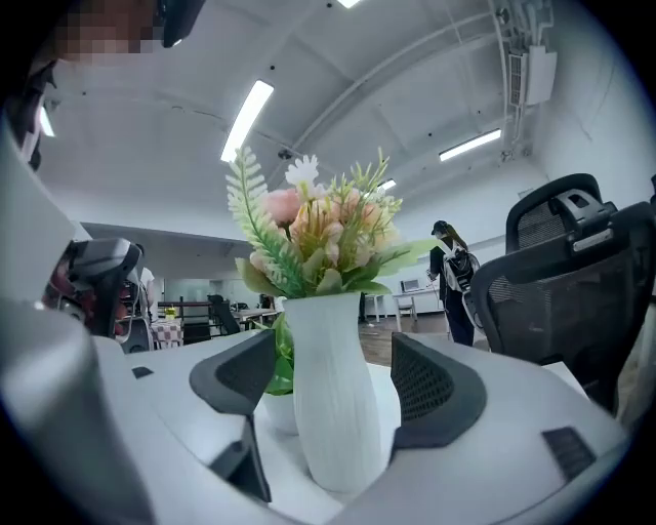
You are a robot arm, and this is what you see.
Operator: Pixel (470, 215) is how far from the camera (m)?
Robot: 2.832 m
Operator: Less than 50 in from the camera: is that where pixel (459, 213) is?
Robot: No
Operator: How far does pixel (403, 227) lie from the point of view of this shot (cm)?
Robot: 416.6 cm
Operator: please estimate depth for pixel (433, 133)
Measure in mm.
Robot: 2212 mm
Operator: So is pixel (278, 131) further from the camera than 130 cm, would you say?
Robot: Yes
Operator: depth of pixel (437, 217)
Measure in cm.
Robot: 345.4 cm
